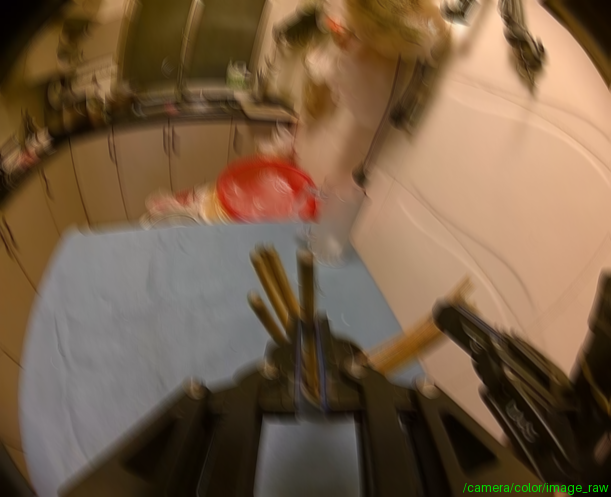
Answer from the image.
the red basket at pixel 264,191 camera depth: 26.0 inches.
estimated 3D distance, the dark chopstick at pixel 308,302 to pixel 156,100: 74.9 inches.
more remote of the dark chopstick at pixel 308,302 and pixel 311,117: Pixel 311,117.
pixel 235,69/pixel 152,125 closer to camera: Pixel 152,125.
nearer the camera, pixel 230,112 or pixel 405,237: Pixel 405,237.
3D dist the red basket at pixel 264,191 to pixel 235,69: 54.2 inches.
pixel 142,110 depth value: 40.6 inches.
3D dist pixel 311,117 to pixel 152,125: 33.9 inches.
